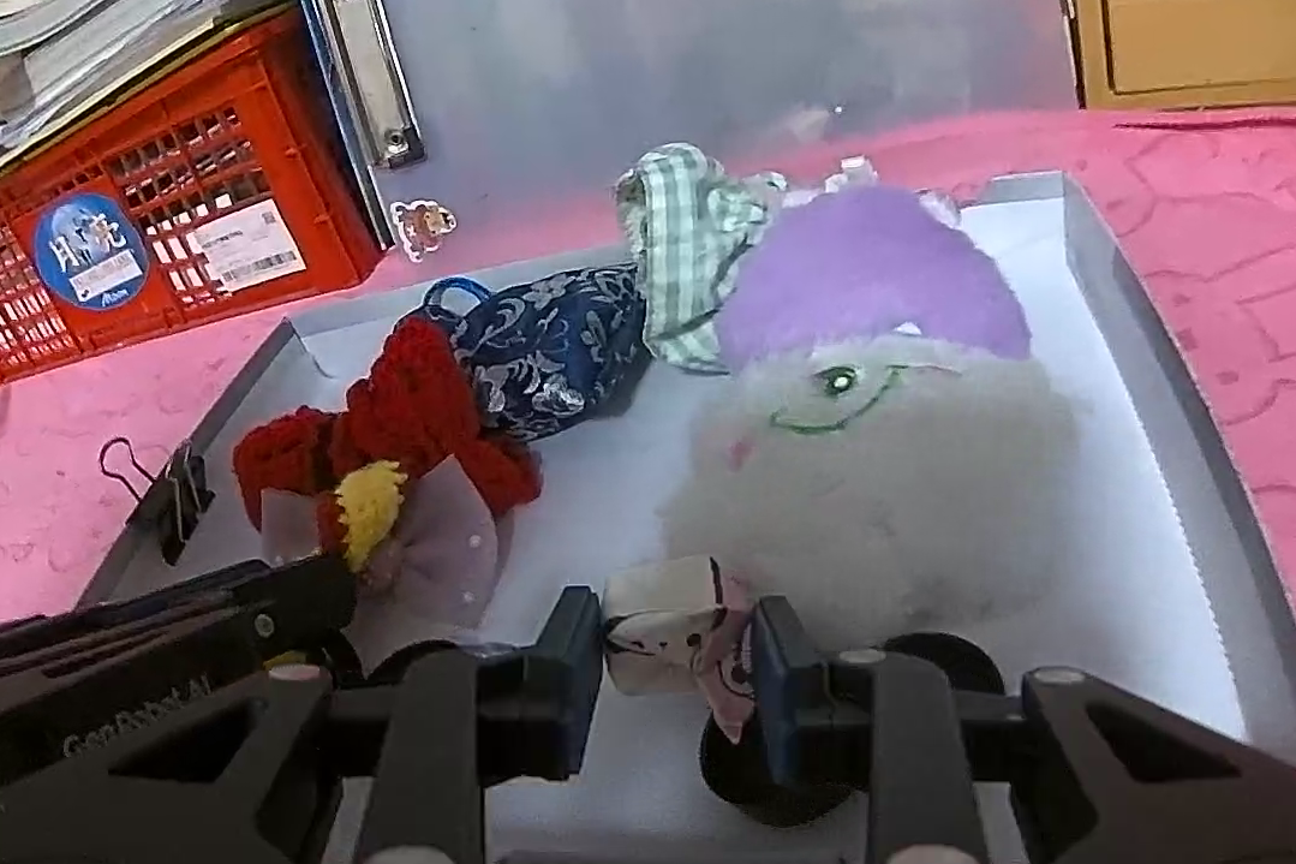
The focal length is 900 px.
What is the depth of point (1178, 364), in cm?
18.4
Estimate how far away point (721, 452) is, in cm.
20.0
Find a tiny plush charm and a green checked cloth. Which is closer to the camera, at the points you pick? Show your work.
Tiny plush charm: pixel (881, 448), depth: about 18.1 cm
Green checked cloth: pixel (687, 220), depth: about 23.1 cm
Depths: 18.1 < 23.1
Closer: tiny plush charm
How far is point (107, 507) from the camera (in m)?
0.333
